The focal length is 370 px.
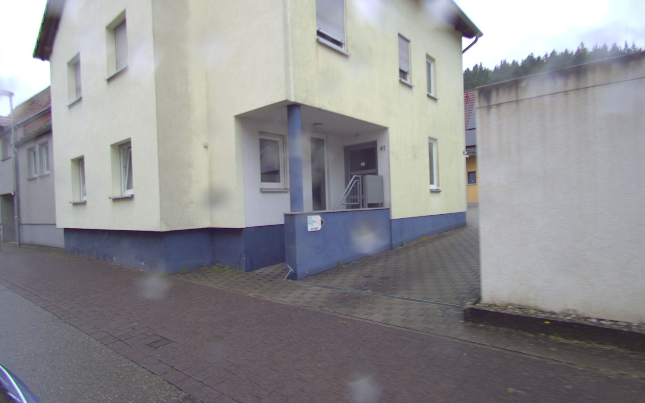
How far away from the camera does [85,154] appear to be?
31.8 feet

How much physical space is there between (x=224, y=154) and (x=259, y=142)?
0.80 metres

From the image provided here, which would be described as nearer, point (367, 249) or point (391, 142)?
point (367, 249)

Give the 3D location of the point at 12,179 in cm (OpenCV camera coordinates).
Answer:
(-1443, -98, 1639)

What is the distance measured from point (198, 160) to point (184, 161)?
35cm

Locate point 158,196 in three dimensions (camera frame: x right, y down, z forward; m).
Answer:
(-3.25, -0.10, 7.10)

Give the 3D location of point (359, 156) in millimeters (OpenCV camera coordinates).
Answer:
(1025, -1219, 10303)

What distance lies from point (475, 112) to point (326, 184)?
5.80 m

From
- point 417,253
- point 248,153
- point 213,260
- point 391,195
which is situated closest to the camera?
point 248,153

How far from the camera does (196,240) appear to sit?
7.85 metres

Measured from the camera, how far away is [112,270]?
8.48 meters

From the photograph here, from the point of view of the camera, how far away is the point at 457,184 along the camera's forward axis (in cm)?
1282

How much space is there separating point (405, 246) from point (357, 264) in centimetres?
219

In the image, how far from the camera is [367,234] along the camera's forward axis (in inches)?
330

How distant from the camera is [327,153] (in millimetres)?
9799

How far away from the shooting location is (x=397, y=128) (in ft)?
31.5

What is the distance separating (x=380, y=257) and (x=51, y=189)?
12.7 m

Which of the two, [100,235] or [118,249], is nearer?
[118,249]

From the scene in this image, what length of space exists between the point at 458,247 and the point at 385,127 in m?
3.41

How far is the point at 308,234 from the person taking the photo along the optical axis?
6.75m

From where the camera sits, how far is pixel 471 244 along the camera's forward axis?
31.1ft

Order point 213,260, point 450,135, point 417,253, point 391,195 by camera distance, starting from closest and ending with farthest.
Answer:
point 213,260
point 417,253
point 391,195
point 450,135
